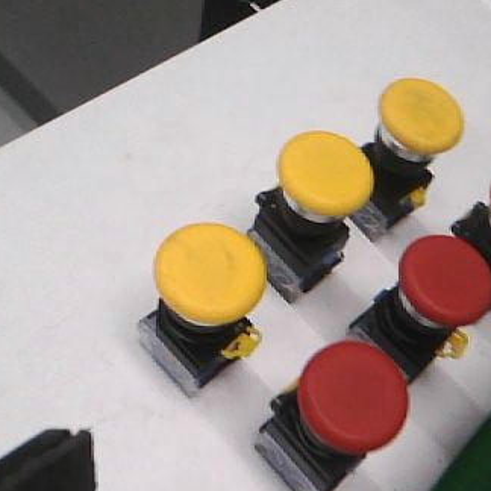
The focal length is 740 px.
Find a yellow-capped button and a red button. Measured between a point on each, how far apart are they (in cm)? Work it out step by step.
Yellow-capped button: pixel (422, 112), depth ≈ 31.1 cm
Red button: pixel (353, 397), depth ≈ 24.4 cm
Difference across the image ≈ 11.4 cm
Depth difference = 31.1 - 24.4 = 6.7 cm
Distance = √(difference across the image² + depth difference²) = √(11.4² + 6.7²) = 13.2 cm
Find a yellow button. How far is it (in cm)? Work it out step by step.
Pixel: (209, 267)
Opposite edges: (155, 274), (265, 274)
Span in pixels = 265 - 155 = 110 px
True span ≈ 3.7 cm
Distance from the camera = focal length · true span / span in pixels = 740 · 3.7 / 110 = 24.9 cm
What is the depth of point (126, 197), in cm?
34.0
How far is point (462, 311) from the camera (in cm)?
27.3
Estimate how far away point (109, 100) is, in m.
0.361
